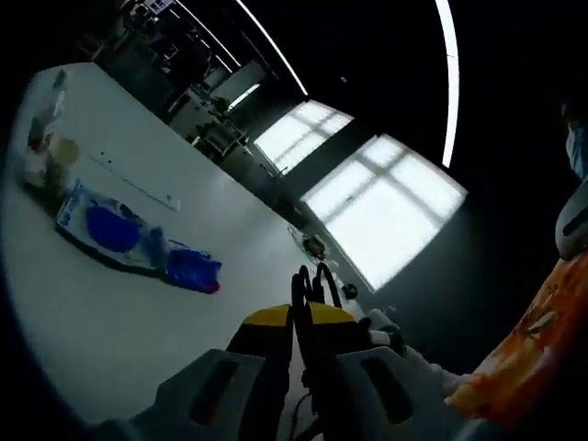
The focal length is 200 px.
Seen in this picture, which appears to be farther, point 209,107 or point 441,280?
point 209,107

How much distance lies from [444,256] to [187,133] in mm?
3911

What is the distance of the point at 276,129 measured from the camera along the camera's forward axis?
418.5 cm

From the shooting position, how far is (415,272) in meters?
1.827

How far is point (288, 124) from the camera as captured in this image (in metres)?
4.065

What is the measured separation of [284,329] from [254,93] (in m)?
6.217

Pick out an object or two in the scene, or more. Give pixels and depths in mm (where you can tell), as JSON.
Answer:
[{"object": "flat blue-and-clear package", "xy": [106, 227]}, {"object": "blue packet", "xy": [188, 266], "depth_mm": 323}, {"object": "table", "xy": [119, 340]}]

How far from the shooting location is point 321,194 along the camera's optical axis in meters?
2.877

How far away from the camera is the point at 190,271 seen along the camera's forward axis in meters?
0.321

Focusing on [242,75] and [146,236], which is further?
[242,75]

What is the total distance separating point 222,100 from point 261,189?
101.67 inches

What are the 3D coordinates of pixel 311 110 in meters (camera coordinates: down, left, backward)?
(-2.458, -0.283, -3.950)

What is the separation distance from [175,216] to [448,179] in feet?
9.458

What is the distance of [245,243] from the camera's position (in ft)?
2.165

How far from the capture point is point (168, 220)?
1.229 feet

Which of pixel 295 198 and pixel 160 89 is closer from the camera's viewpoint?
pixel 160 89

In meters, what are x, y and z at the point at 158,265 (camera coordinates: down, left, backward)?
(0.078, 0.232, -0.252)

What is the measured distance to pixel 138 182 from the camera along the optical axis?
338mm
